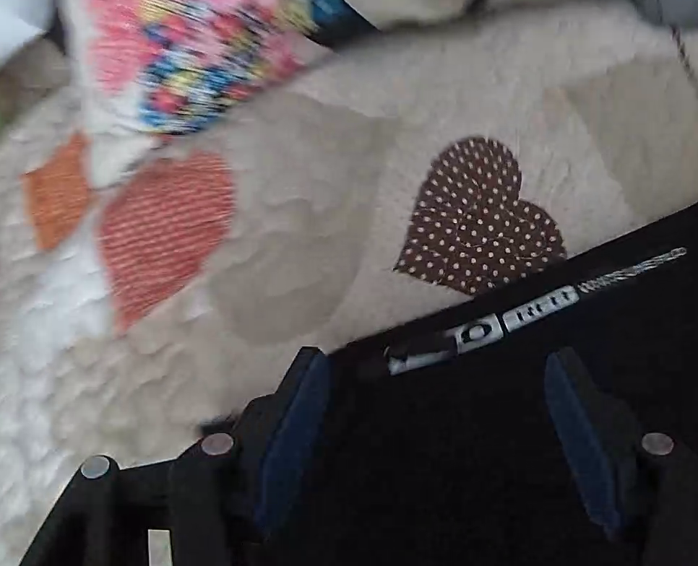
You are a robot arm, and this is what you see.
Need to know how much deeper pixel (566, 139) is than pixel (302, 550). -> 4.2 cm
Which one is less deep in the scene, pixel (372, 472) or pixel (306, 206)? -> Pixel (372, 472)
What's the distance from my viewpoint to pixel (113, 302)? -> 20.7 cm
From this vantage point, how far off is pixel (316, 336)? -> 18.2 cm
